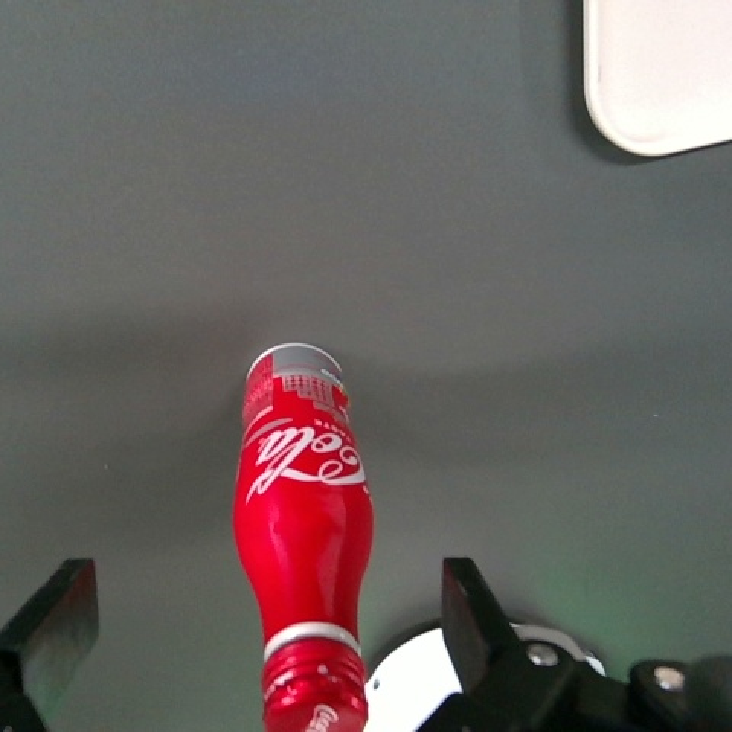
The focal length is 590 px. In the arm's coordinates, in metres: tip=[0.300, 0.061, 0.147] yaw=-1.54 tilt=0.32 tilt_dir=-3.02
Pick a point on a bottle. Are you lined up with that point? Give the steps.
Bottle: at (304, 504)
Going straight down, the gripper lands at: (267, 449)
Gap right in the image ≈ 0.012 m
Gap up in the image ≈ -0.004 m
Image right, in the arm's axes = (cos(yaw), sin(yaw)) = (cos(-1.54), sin(-1.54)) = (0.031, -1.000)
Image up, in the arm's axes = (-sin(yaw), cos(yaw)) = (1.000, 0.031)
Move = gap right × image right + gap up × image up = 0.012 × (0.031, -1.000) + (-0.004) × (1.000, 0.031) = (-0.004, -0.012) m
Goal = tip + move = (0.300, 0.061) + (-0.004, -0.012) = (0.296, 0.049) m
Length of the move = √((-0.004)² + (-0.012)²) = 0.013 m
Lined up (within 0.02 m)? 0.013 < 0.02, so yes
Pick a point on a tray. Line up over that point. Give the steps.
Tray: at (683, 67)
Going straight down, the gripper lands at: (267, 449)
Gap right in the image ≈ 0.181 m
Gap up in the image ≈ 0.119 m
Image right, in the arm's axes = (cos(yaw), sin(yaw)) = (cos(-1.54), sin(-1.54)) = (0.031, -1.000)
Image up, in the arm's axes = (-sin(yaw), cos(yaw)) = (1.000, 0.031)
Move = gap right × image right + gap up × image up = 0.181 × (0.031, -1.000) + 0.119 × (1.000, 0.031) = (0.125, -0.177) m
Goal = tip + move = (0.300, 0.061) + (0.125, -0.177) = (0.425, -0.116) m
Length of the move = √(0.125² + (-0.177)²) = 0.217 m
Already lined up (within 0.02 m)? 0.217 ≥ 0.02, so no
